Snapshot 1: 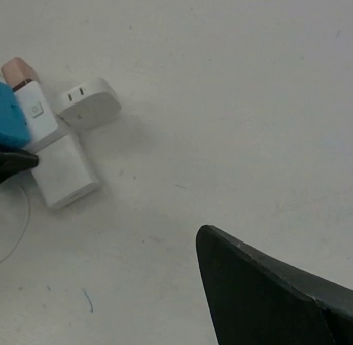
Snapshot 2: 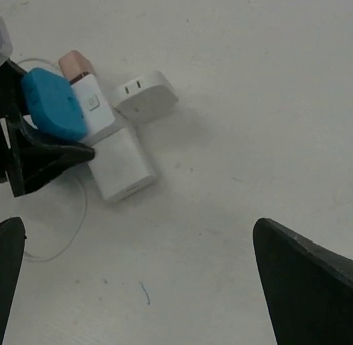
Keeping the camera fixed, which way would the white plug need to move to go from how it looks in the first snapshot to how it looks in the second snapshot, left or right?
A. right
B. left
A
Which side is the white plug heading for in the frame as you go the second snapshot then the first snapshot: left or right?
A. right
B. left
B
